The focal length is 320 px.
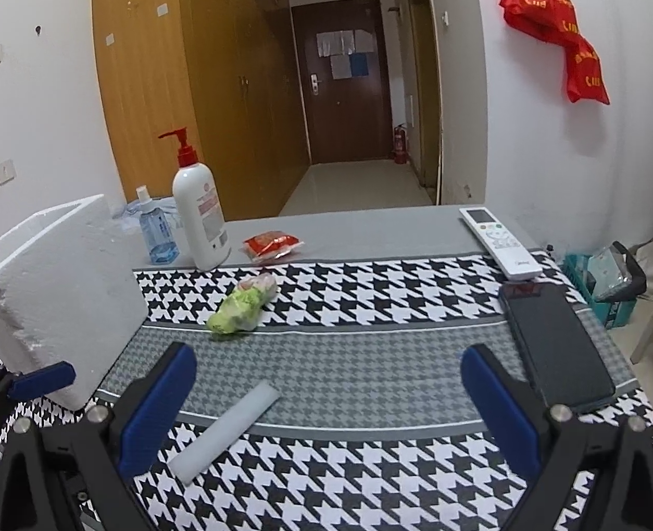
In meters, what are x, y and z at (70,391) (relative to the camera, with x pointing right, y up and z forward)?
(-0.243, -0.123, 0.213)

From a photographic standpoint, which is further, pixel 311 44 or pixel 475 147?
pixel 311 44

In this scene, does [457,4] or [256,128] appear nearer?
[457,4]

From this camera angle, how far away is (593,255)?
1241 millimetres

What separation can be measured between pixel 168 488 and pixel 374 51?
3926 mm

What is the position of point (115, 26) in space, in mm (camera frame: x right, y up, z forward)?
(-1083, 1199, 1005)

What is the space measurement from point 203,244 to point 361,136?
3.583m

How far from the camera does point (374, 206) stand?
8.156ft

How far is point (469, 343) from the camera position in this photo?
26.2cm

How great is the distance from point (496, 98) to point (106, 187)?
189.7 centimetres

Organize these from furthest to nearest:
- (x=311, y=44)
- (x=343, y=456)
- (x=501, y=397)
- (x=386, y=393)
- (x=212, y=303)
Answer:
(x=311, y=44)
(x=212, y=303)
(x=386, y=393)
(x=343, y=456)
(x=501, y=397)

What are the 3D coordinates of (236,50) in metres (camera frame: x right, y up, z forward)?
(-0.576, 1.359, 1.635)

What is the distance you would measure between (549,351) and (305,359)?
0.710 feet

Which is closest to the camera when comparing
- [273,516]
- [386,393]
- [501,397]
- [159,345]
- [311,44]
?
[501,397]

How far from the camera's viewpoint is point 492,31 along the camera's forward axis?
84.4 cm

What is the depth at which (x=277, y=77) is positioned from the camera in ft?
8.171

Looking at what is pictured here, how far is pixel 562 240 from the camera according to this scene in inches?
48.98

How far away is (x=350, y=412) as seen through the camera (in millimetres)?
224

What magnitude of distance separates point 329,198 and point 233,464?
8.764ft

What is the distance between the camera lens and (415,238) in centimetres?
44.0

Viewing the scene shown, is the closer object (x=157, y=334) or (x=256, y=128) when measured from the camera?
(x=157, y=334)

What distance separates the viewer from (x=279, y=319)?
0.329 m

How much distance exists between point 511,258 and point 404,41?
319.2 centimetres
